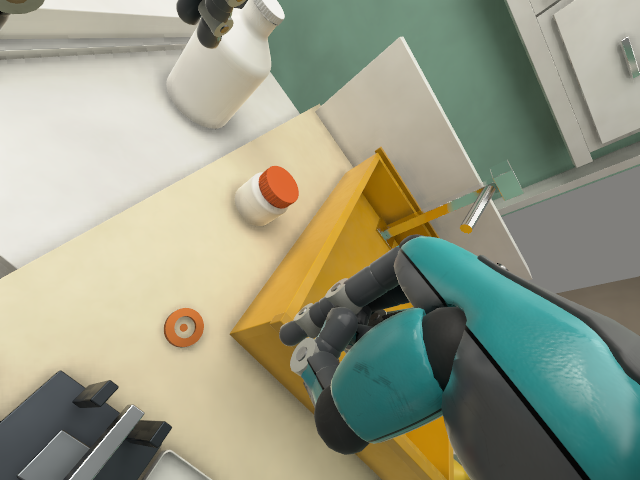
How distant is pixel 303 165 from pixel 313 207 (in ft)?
0.565

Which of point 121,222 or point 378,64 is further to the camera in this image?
point 378,64

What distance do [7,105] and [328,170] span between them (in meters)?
0.886

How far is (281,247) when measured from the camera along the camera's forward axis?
2.598 ft

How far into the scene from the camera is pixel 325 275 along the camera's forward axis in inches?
33.81

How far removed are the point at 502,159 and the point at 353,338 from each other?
7.080 ft

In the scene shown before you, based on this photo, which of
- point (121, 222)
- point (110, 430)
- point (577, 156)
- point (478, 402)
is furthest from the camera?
point (577, 156)

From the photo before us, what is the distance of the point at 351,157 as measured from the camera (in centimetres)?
132.4

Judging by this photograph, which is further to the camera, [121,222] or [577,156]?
[577,156]

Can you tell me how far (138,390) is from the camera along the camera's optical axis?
442 mm

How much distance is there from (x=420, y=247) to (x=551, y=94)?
6.259 ft

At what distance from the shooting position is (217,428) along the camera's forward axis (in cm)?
50.4

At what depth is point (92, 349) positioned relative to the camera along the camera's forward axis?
1.376ft

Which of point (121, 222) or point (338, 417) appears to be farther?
point (121, 222)

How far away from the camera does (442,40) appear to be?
5.224ft

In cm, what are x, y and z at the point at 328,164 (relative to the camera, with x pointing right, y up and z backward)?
(3.6, 31.6, -117.6)

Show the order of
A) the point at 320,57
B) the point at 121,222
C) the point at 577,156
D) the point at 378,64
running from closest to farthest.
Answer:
the point at 121,222
the point at 378,64
the point at 577,156
the point at 320,57

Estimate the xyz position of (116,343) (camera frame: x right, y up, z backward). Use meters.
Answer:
(-0.321, -0.163, -0.443)

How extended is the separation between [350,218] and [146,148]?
703 mm

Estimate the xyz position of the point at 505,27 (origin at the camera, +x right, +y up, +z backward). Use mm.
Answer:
(974, 1116, -1477)

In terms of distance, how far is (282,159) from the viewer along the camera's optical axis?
3.115 feet

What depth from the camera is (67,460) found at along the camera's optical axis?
34.4cm

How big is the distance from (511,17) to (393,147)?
0.900 m
